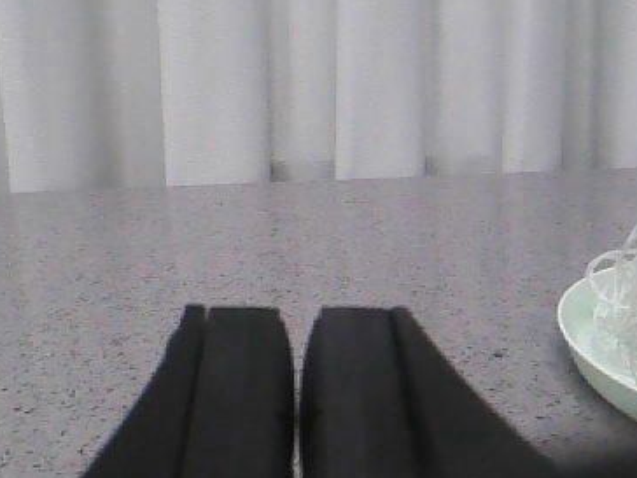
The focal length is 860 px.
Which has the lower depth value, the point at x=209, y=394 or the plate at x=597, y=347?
The point at x=209, y=394.
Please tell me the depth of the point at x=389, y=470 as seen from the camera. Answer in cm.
8.4 centimeters.
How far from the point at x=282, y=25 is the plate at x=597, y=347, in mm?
450 millimeters.
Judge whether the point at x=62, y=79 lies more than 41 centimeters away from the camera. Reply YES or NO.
YES.
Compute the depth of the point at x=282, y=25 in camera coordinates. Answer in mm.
735 millimeters.
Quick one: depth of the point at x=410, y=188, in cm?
70.9 centimeters.
